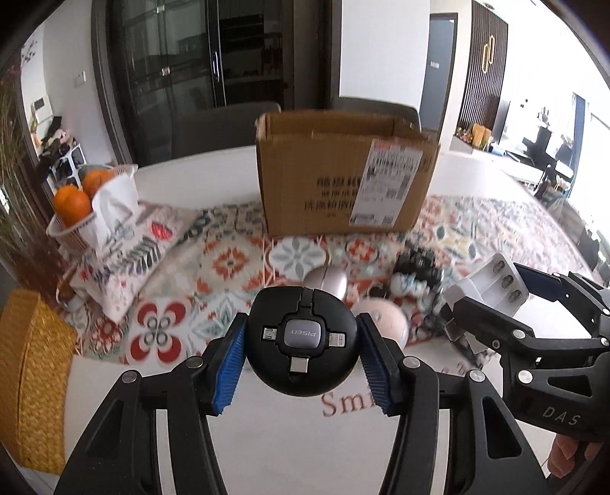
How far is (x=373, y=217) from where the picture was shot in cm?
32.6

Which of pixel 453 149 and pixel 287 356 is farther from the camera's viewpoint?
pixel 453 149

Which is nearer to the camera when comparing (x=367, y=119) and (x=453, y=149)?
(x=367, y=119)

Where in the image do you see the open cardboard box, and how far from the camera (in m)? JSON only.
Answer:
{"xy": [342, 178], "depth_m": 0.276}

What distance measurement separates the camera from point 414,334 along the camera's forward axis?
0.795 feet

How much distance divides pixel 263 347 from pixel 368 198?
258mm

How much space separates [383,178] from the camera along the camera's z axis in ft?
0.913

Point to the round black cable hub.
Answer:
(302,340)

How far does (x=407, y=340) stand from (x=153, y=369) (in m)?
0.296

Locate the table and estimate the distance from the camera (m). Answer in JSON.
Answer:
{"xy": [267, 438], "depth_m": 0.173}

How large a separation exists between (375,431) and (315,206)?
0.905ft

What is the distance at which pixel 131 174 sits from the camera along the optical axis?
15.01 inches

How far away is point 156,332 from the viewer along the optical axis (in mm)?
241

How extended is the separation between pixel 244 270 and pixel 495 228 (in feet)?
1.662

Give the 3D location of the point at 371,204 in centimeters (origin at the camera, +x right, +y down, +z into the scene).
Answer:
(9.5, -7.5, 30.8)

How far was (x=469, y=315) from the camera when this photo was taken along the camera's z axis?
0.103 m

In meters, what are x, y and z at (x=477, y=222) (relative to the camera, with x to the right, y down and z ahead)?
(0.364, -0.075, 0.386)

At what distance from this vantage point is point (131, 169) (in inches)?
15.84

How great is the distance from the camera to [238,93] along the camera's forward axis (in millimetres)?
2554

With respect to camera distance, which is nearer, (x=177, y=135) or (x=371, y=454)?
(x=371, y=454)
